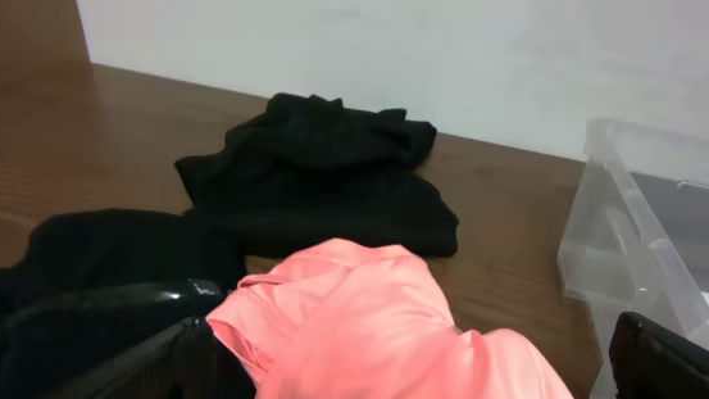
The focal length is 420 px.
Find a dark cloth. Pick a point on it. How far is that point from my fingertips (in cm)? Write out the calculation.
Where the fingertips would meet: at (400, 336), depth ≈ 9.5 cm
Dark cloth: at (308, 181), depth ≈ 36.5 cm
Forward = object depth - fingertip depth = 36.5 - 9.5 = 27.0 cm
Right of the fingertips ≈ -8.3 cm
Down from the fingertips ≈ -4.1 cm
Straight-line distance = √(forward² + right² + down²) = √(27.0² + (-8.3)² + (-4.1)²) = 28.5 cm
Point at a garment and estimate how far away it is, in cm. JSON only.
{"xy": [337, 330], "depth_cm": 24.0}
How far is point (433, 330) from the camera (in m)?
0.26
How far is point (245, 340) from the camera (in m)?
0.23
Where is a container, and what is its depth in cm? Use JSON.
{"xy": [701, 182], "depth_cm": 37.4}
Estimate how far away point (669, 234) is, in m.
0.40
